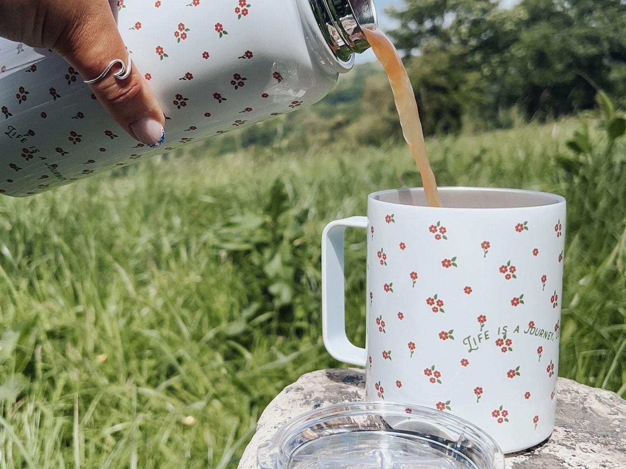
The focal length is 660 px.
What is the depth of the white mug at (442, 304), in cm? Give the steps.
Edge pixels: (502, 189), (504, 452)
Physical span ≈ 10.7 cm
Span in pixels = √((504 − 502)² + (452 − 189)²) = 263 px
Distance from the camera = focal length × physical span ÷ span in pixels = 660 × 10.7 ÷ 263 = 26.9 cm
